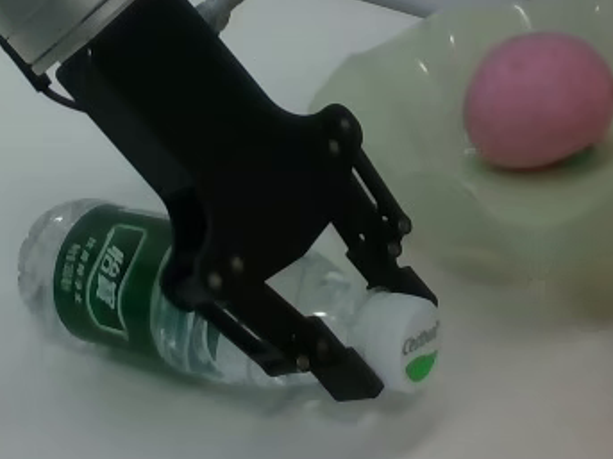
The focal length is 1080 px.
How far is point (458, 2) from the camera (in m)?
0.681
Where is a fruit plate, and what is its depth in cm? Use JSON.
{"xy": [569, 227], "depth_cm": 39.1}
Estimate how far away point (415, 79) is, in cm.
54.9
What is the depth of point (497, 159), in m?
0.511
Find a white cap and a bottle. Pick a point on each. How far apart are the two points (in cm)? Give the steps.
White cap: pixel (397, 325), depth: about 36.6 cm
Bottle: pixel (92, 258), depth: about 42.3 cm
Offset in the image plane: about 10.9 cm
Depth offset = 42.3 - 36.6 = 5.7 cm
Straight-line distance = sqrt(offset in the image plane^2 + depth offset^2) = sqrt(10.9^2 + 5.7^2) = 12.3 cm
